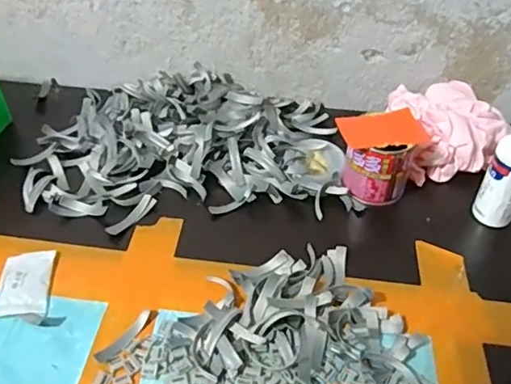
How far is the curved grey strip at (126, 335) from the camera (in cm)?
40.5
